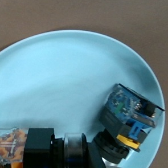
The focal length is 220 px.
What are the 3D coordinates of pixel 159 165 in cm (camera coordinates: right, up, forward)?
(8.1, -8.9, 26.1)

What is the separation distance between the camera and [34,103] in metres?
0.192

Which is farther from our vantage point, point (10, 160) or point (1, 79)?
point (1, 79)

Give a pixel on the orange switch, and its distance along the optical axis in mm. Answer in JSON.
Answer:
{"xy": [32, 157], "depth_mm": 143}

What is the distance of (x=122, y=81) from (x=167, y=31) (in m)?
0.060

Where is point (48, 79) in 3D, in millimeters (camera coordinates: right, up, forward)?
(-31, 4, 189)

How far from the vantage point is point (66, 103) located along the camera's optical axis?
0.662 ft

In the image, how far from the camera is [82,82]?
199mm

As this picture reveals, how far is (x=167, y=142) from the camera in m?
0.253

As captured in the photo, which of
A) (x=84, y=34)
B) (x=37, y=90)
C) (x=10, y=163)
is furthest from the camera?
(x=37, y=90)

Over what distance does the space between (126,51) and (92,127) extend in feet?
0.262

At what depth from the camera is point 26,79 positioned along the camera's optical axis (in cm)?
18.3

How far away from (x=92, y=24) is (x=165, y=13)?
67 mm

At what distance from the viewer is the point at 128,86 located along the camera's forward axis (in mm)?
211

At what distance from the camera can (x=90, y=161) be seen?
136 millimetres

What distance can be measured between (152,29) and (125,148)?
0.349ft

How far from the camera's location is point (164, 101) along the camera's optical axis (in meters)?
0.234

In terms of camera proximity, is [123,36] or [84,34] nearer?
[84,34]
